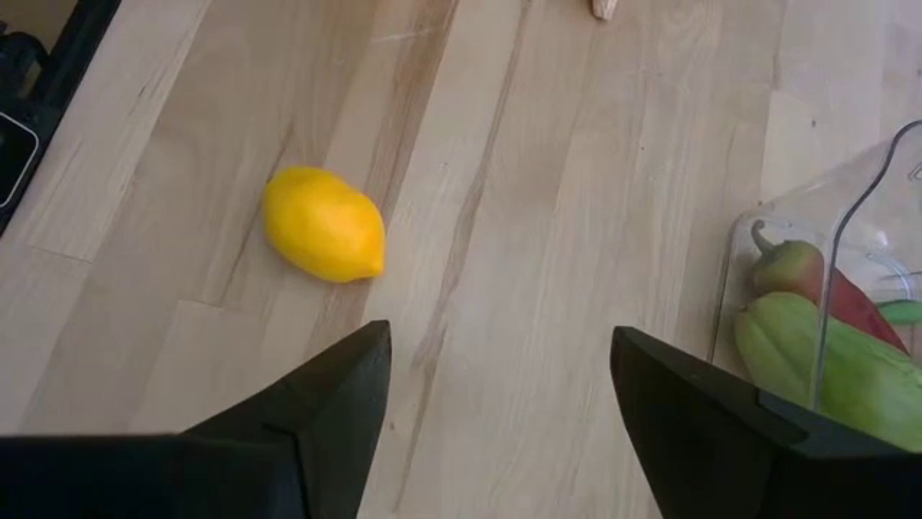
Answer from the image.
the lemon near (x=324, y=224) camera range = 219 millimeters.
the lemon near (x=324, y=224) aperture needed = 56 millimeters.
